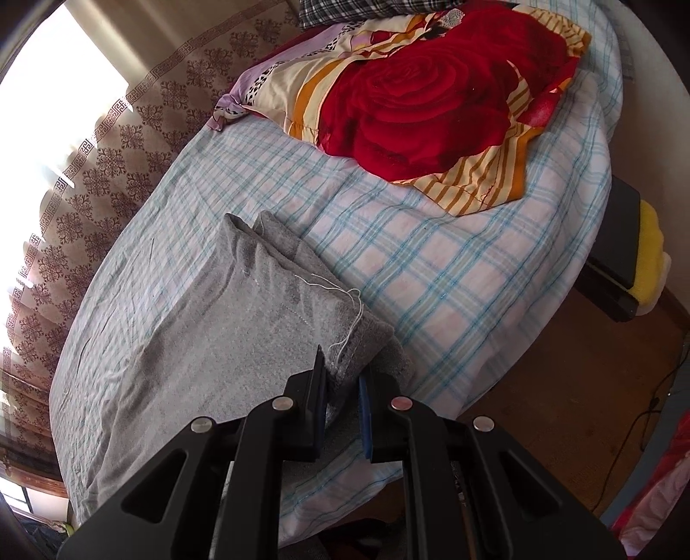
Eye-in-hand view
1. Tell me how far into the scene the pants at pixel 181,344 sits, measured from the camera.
The depth is 24.3 centimeters.
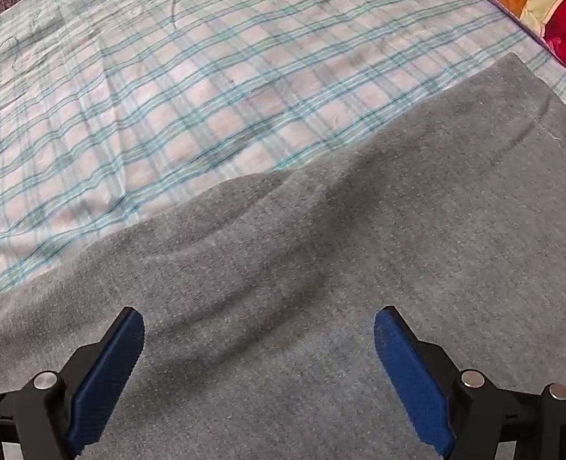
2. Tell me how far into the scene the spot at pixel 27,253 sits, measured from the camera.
The depth is 17.7 centimeters.
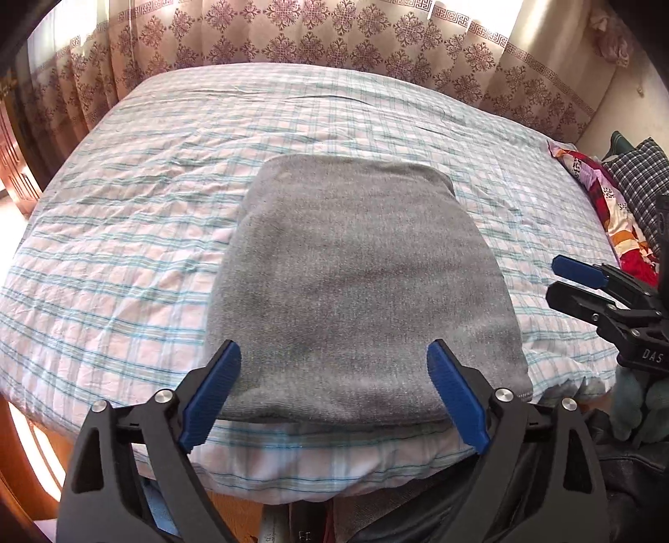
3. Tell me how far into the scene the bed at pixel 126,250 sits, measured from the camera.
The depth is 20.6 centimeters.
